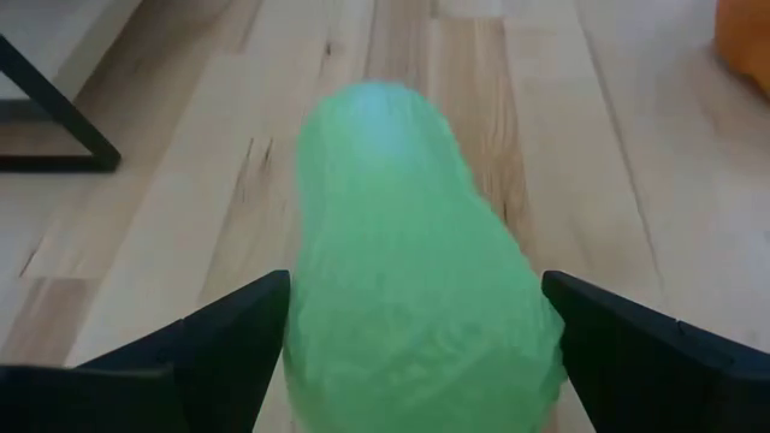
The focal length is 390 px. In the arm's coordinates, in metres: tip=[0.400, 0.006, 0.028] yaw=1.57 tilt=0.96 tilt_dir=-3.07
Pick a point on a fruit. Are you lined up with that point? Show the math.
Fruit: pixel (415, 290)
Going straight down, the gripper lands at: (423, 288)
Offset right in the image ≈ -0.002 m
Offset up in the image ≈ -0.011 m
Image right, in the arm's axes = (cos(yaw), sin(yaw)) = (cos(1.57), sin(1.57)) = (0.001, 1.000)
Image up, in the arm's axes = (-sin(yaw), cos(yaw)) = (-1.000, 0.001)
Move = offset right × image right + offset up × image up = -0.002 × (0.001, 1.000) + (-0.011) × (-1.000, 0.001) = (0.011, -0.002) m
Target = tip + move = (0.400, 0.006) + (0.011, -0.002) = (0.411, 0.004) m
Length of the move = √(0.011² + (-0.002)²) = 0.011 m
Lined up (within 0.02 m)? 0.011 < 0.02, so yes
